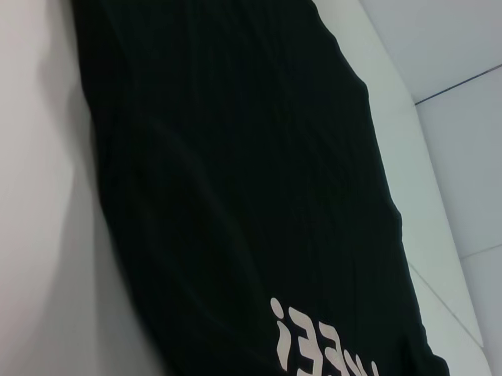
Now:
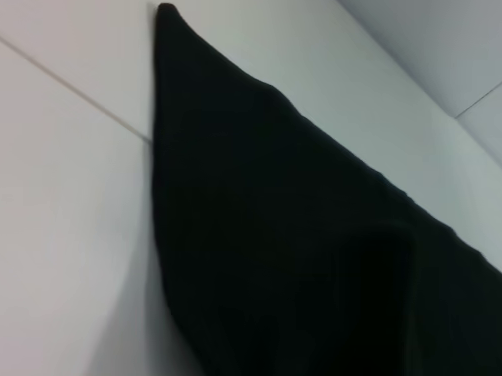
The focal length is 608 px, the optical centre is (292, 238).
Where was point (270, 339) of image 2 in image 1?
[154, 47]
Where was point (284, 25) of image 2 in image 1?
out of view
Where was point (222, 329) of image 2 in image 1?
[110, 22]
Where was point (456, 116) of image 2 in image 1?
out of view
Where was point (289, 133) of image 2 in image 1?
out of view
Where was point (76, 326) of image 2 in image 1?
out of view
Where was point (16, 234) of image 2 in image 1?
out of view
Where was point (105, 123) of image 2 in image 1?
out of view
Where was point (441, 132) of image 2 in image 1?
out of view
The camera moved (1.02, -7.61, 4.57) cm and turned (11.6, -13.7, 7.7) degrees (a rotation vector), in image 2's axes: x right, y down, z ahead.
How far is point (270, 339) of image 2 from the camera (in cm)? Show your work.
Match in image 1: (154, 47)
Lens distortion: small
With the camera's turn undone = (154, 47) rotated by (-11.6, 13.7, -7.7) degrees = (289, 189)
Parallax in y = 189 - 339 = -150 px
Pixels from centre = 189 - 238 = -49 px
Depth = (focal length * move down - pixels from centre * move ahead) / parallax = (608 * (-7.61) - (-49) * 4.57) / (-150) = (-4626.88 - (-223.93)) / (-150) = -4402.95 / (-150) = 29.4 cm
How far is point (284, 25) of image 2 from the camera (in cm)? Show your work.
Match in image 1: out of view, so can't triangulate
Estimated depth ≈ 60.4 cm
